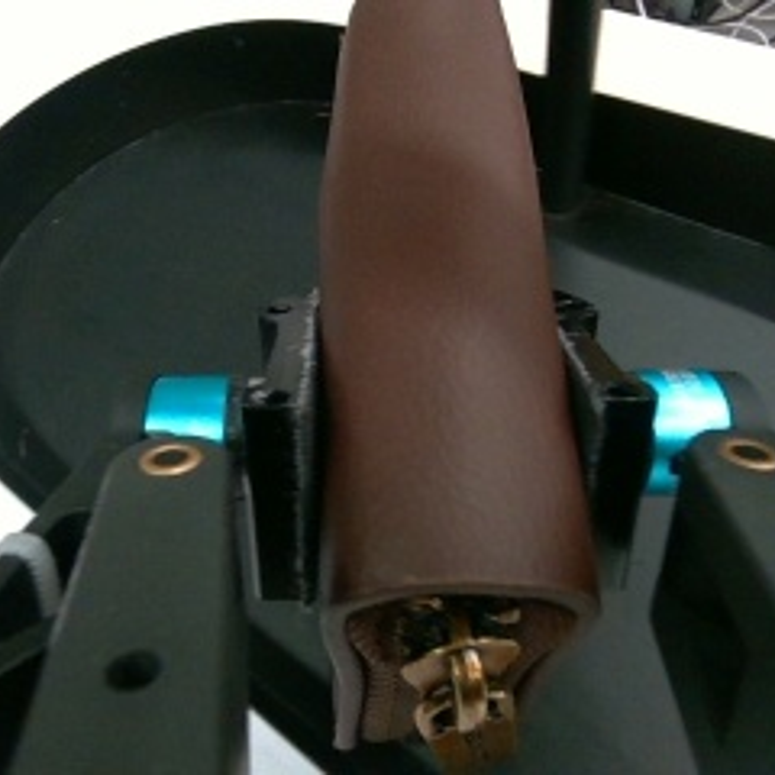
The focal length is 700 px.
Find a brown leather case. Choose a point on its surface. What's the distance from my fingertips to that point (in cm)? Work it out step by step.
Where the fingertips would meet: at (419, 427), depth ≈ 11.2 cm
Brown leather case: at (453, 482), depth ≈ 7.8 cm
Ahead = object depth - fingertip depth = 7.8 - 11.2 = -3.4 cm
Right of the fingertips ≈ 0.1 cm
Down from the fingertips ≈ 0.4 cm
Total distance = √(ahead² + right² + down²) = √((-3.4)² + 0.1² + 0.4²) = 3.4 cm
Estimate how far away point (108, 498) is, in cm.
6.8
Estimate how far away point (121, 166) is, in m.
0.234
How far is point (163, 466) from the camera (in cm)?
7.5
